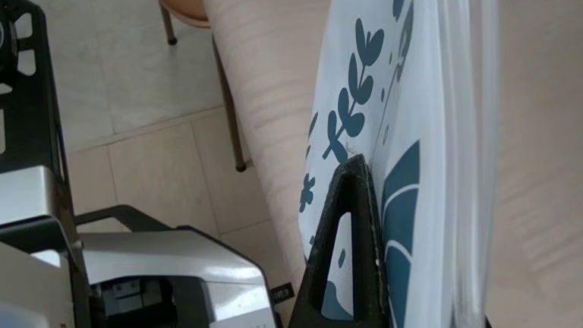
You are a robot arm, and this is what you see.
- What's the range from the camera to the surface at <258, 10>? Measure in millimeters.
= 365
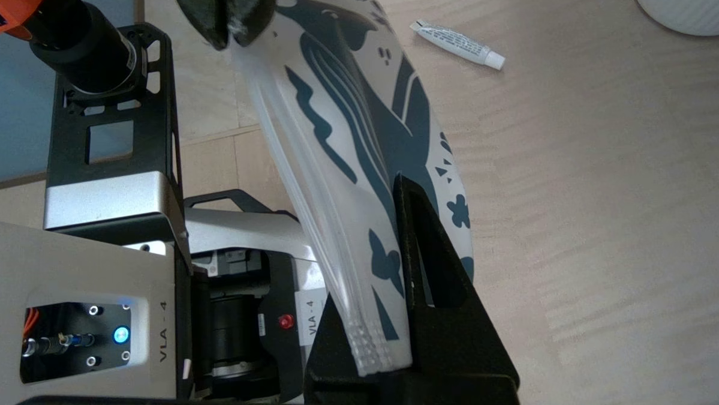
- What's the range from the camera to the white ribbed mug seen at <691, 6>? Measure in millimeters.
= 268
